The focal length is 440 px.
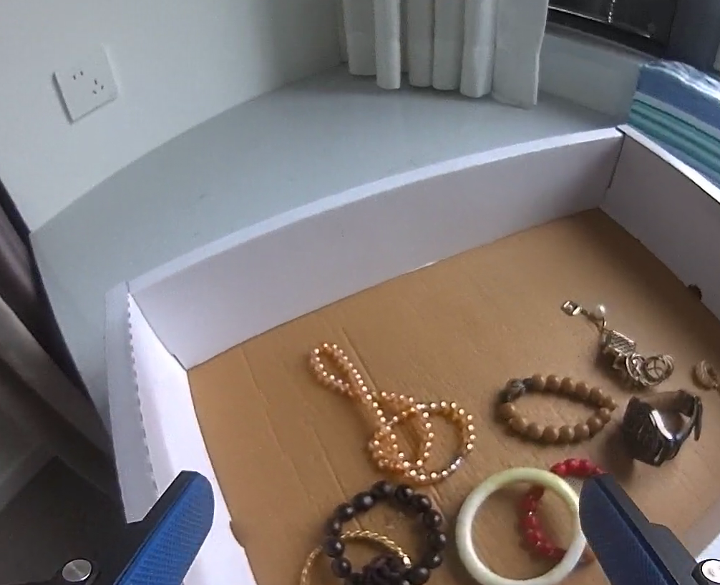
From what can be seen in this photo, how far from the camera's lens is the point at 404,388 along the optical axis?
0.962 feet

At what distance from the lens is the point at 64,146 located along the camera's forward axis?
1.738ft

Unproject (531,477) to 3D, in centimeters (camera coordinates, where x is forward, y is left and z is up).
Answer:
(23.3, -10.3, -10.9)

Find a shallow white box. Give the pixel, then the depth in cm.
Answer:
(368, 220), 31.2 cm

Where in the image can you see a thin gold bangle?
(351, 584)

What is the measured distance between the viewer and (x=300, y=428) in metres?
0.28

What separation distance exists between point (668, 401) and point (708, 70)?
24.57 inches

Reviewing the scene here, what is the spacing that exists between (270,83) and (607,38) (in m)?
0.59

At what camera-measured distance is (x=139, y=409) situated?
0.19m

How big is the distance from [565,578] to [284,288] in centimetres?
27.0

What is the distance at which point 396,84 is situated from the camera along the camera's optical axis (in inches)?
26.13

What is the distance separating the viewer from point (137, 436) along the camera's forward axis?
184mm

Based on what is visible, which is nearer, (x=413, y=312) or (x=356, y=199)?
(x=356, y=199)

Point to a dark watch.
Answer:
[658, 428]

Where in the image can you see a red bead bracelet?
(529, 513)

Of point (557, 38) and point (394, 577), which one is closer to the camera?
point (394, 577)

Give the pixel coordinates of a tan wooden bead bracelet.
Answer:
(554,410)

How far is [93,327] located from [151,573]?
0.38m

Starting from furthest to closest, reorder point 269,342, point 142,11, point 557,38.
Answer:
1. point 557,38
2. point 142,11
3. point 269,342

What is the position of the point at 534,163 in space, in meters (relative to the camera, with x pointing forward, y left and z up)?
(0.339, -0.143, 0.112)

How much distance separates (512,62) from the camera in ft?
1.90

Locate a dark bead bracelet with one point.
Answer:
(387,546)

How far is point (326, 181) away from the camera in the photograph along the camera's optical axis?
0.50m
